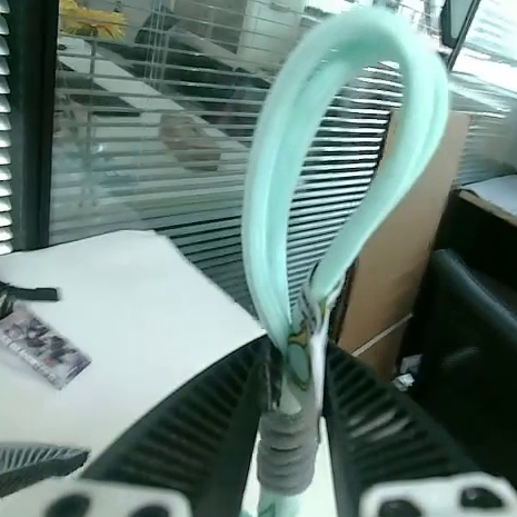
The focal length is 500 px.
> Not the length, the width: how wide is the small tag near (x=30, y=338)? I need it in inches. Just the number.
1.8
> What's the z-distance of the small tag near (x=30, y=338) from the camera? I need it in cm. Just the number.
52.5
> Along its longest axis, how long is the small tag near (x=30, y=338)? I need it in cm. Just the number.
9.9
